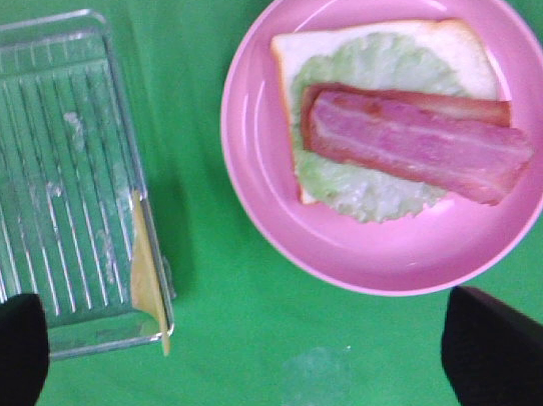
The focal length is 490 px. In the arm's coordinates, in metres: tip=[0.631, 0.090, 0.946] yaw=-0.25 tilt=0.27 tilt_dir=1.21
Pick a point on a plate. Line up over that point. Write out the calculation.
Plate: at (432, 251)
Spot straight below the gripper: (228, 211)
Error right in the picture: about 0.135 m
Error up in the picture: about -0.023 m
Picture right, in the arm's axes = (cos(yaw), sin(yaw)) = (cos(-0.25), sin(-0.25)) = (0.969, -0.247)
Picture up, in the arm's axes = (-sin(yaw), cos(yaw)) = (0.247, 0.969)
Move = error right * picture right + error up * picture up = 0.135 * (0.969, -0.247) + (-0.023) * (0.247, 0.969) = (0.125, -0.056) m
Goal = tip + move = (0.631, 0.090) + (0.125, -0.056) = (0.756, 0.034) m
Length of the move = sqrt(0.125^2 + (-0.056)^2) = 0.137 m
Lined up before moving (within 0.02 m)? 0.137 >= 0.02, so no
